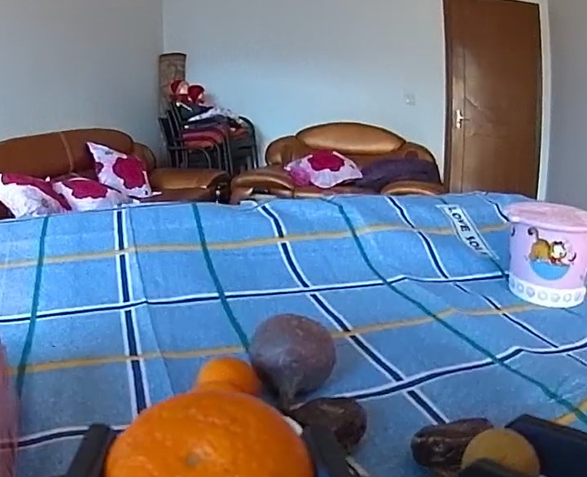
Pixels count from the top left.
Work out whether the spot at <282, 7> or the spot at <21, 278> is the more distant one.
A. the spot at <21, 278> B. the spot at <282, 7>

B. the spot at <282, 7>

Estimate depth: the spot at <451, 226>.
A. 3.0 ft B. 1.9 ft

B. 1.9 ft

Would you say the spot at <168, 256> is behind the spot at <429, 175>, depth-wise, from the camera's view?
A. No B. Yes

A. No

